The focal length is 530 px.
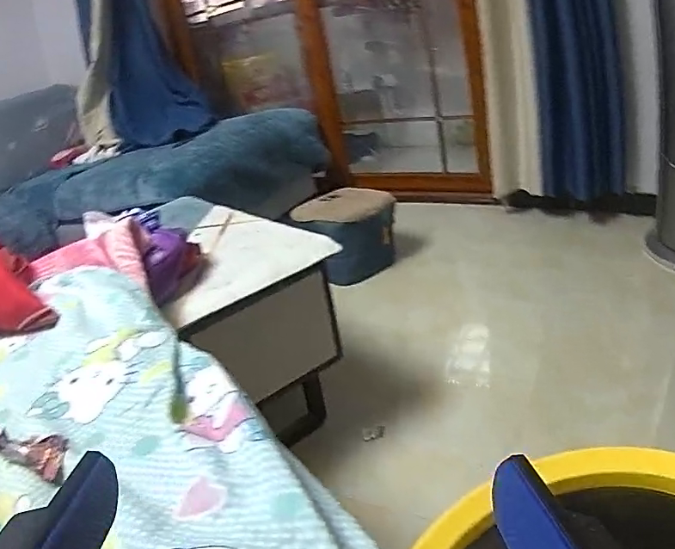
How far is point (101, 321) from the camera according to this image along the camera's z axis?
0.495 m

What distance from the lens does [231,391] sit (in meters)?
0.354

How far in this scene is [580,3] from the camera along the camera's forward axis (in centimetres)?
153.0

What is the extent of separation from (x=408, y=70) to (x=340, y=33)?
0.381m

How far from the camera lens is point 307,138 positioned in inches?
93.14

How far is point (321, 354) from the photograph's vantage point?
1.052 m

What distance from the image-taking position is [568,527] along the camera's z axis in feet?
0.267

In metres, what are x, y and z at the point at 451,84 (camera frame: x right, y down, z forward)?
(0.519, -0.859, 2.241)

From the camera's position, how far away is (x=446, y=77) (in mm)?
2237

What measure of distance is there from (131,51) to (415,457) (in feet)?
7.967

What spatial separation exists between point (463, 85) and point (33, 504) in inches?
90.73

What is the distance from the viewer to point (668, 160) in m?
1.432

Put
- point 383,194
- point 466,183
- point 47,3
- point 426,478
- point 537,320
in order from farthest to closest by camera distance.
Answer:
point 47,3 > point 466,183 > point 383,194 > point 537,320 > point 426,478

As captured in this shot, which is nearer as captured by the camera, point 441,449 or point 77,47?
point 441,449

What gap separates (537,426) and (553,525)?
1.053 metres

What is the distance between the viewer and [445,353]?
1.313 meters

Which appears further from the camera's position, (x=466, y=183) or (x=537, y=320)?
(x=466, y=183)

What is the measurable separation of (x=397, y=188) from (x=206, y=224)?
4.734 feet

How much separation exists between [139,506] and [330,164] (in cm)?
243.6

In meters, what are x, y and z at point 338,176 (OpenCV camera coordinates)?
(0.007, -0.492, 2.630)

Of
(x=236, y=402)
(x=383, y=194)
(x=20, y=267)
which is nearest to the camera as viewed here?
(x=236, y=402)

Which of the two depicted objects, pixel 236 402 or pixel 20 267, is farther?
pixel 20 267

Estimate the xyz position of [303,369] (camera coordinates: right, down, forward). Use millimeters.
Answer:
(-68, 187, 1032)
